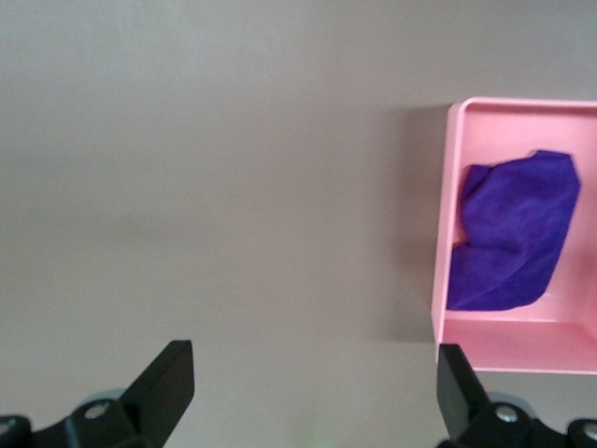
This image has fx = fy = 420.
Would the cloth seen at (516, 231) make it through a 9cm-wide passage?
nope

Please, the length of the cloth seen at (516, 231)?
21.0cm

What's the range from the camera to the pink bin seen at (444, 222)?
50.3cm

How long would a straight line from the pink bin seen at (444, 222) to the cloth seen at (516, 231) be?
10.1cm

